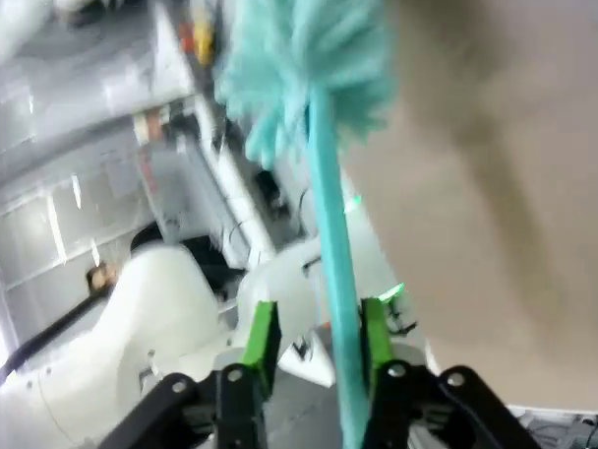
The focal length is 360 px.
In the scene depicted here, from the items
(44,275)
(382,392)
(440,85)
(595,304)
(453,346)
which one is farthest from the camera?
(44,275)

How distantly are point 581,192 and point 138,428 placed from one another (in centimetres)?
21.6

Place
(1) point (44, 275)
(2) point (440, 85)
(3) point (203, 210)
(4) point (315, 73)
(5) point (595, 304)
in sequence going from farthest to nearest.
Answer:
(1) point (44, 275) > (3) point (203, 210) > (2) point (440, 85) > (5) point (595, 304) > (4) point (315, 73)

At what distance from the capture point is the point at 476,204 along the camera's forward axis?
0.718 feet

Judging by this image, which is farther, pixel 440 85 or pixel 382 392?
pixel 440 85

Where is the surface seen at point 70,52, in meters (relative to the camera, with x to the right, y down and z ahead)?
(-2.407, -1.820, 2.871)

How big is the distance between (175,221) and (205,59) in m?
0.529

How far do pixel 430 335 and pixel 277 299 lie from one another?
0.186 m

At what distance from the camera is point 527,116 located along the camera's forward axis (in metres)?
0.160

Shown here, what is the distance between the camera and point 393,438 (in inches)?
2.83

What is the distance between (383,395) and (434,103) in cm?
19.7

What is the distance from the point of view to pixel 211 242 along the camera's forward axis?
1.239 m

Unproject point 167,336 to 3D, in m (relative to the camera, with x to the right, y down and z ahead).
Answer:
(-0.151, 0.127, 0.374)

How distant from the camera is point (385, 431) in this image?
0.242 ft

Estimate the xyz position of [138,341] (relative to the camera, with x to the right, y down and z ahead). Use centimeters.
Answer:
(-18.4, 13.2, 36.1)

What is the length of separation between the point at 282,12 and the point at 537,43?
0.424 ft

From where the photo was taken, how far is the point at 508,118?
17.2cm

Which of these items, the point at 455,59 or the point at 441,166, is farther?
the point at 441,166

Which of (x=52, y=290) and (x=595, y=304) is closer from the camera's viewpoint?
(x=595, y=304)

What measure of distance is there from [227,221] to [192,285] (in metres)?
0.657

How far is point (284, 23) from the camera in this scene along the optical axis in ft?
0.408

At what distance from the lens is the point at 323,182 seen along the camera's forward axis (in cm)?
12.5

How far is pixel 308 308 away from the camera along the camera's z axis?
438 mm
